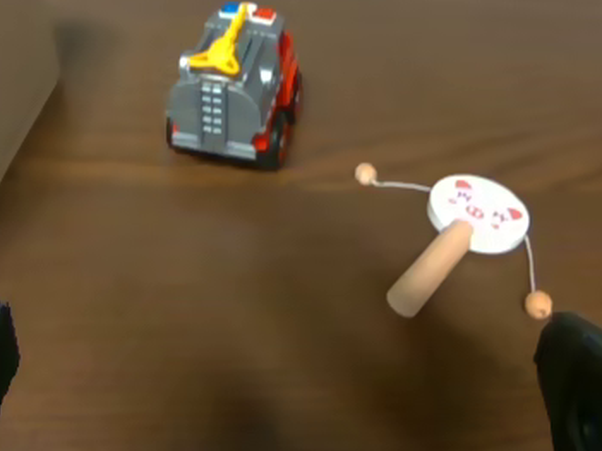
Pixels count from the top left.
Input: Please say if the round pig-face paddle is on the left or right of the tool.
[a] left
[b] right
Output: b
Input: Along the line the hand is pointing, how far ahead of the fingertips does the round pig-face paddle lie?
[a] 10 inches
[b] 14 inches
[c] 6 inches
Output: c
